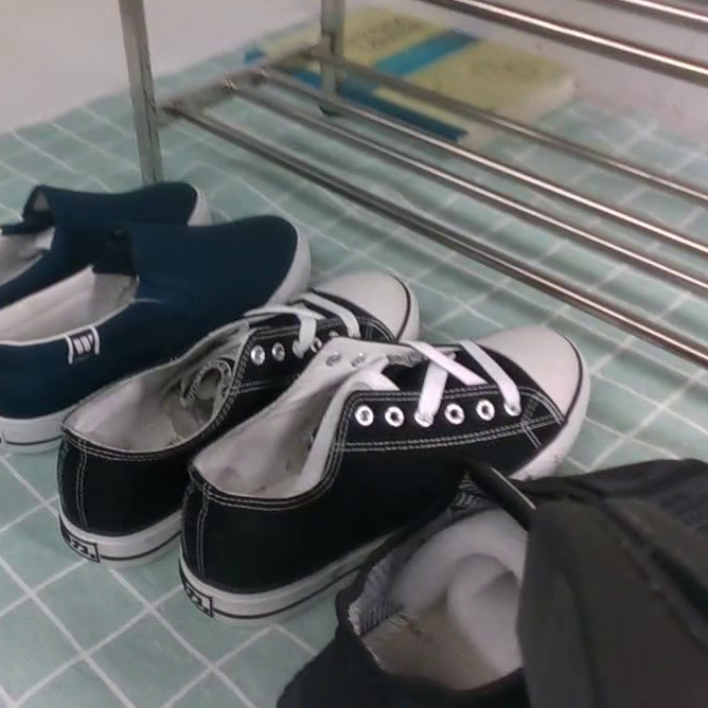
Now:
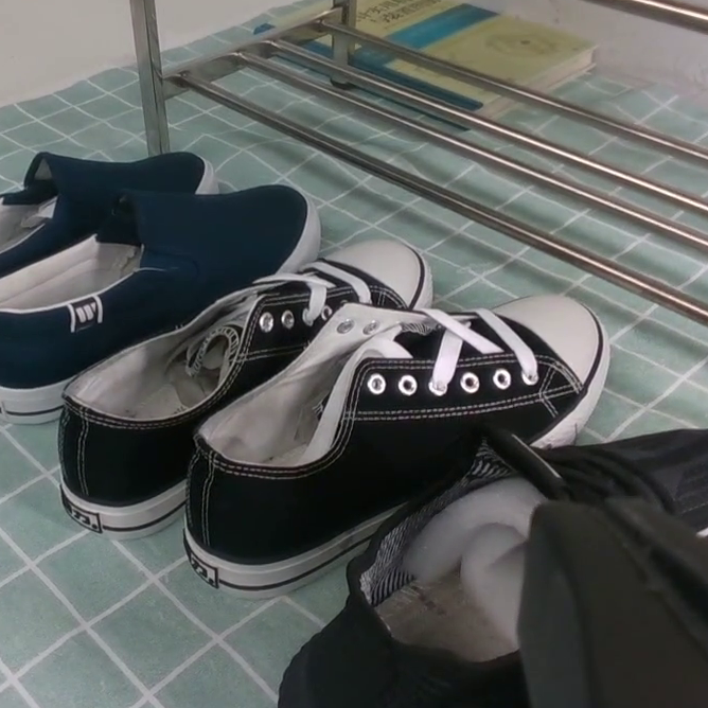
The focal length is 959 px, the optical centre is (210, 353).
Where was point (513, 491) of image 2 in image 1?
[495, 522]
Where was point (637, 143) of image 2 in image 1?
[616, 172]
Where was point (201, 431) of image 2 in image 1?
[196, 463]
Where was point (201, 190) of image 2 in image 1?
[194, 220]
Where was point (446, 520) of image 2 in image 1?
[432, 551]
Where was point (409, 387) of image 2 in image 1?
[396, 418]
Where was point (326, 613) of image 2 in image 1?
[318, 641]
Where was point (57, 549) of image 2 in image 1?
[56, 578]
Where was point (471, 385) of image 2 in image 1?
[455, 416]
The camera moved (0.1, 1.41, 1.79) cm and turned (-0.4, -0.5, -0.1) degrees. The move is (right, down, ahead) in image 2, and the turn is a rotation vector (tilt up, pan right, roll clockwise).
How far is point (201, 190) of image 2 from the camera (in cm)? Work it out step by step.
In image 1: (194, 220)
Lens distortion: small
Without the rotation = (194, 220) rotated by (0.4, 0.5, 0.1) degrees = (203, 213)
Disparity in y = 213 - 190 = 23 px
Pixels from centre = 213 - 353 = -140 px
Depth = (focal length × move down - pixels from centre × move ahead) / disparity = (959 × 1.41 - (-140) × 1.79) / 23 = (1352.19 - (-250.6)) / 23 = 1602.79 / 23 = 69.7 cm
